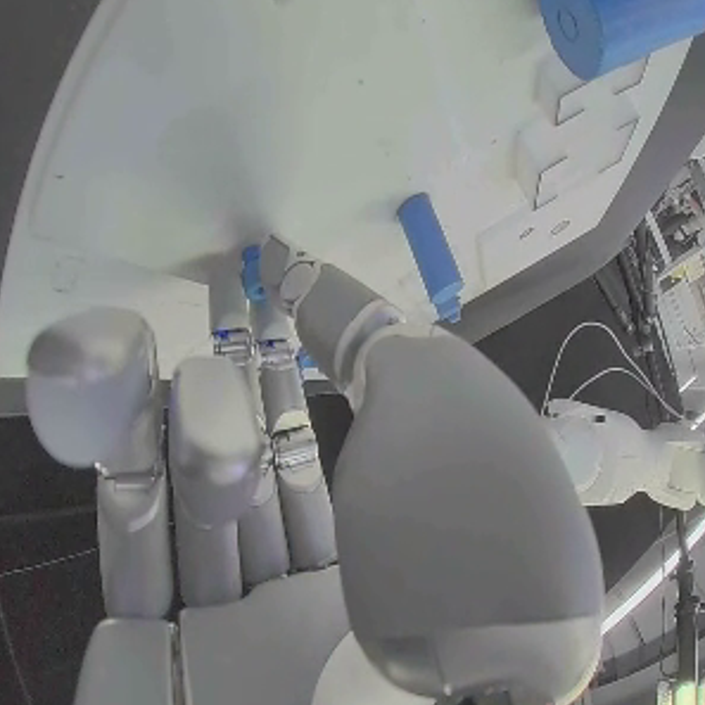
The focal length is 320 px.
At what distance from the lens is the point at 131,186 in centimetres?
8.4

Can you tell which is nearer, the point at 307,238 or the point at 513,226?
the point at 307,238

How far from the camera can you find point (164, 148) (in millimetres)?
80

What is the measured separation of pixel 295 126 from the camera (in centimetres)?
9.6

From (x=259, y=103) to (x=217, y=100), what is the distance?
0.51 inches

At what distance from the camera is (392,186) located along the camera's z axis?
0.143m

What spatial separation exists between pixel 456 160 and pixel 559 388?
0.728 m

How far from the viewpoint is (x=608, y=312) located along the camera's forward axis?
25.49 inches

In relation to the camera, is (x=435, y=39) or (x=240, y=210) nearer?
(x=435, y=39)

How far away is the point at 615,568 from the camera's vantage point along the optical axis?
30.79 inches

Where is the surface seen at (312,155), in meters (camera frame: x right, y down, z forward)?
(-0.015, -0.058, 0.110)

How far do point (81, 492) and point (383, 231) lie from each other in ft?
2.323

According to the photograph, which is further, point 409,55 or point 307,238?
point 307,238

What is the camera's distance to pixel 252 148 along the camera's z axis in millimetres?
96

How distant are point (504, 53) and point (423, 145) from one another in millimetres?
46

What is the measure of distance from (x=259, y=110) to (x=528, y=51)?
0.101m

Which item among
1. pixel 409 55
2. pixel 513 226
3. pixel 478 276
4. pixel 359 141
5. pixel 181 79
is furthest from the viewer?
pixel 478 276

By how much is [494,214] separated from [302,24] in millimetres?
171

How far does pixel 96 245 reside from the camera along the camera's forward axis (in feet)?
0.307

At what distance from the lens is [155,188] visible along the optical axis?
0.294 feet

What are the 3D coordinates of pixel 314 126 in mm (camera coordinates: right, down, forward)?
(-13, -62, 99)

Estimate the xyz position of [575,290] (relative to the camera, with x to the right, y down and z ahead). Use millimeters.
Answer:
(550, -129, 678)

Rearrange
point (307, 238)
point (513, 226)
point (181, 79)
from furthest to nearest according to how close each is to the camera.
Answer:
point (513, 226)
point (307, 238)
point (181, 79)
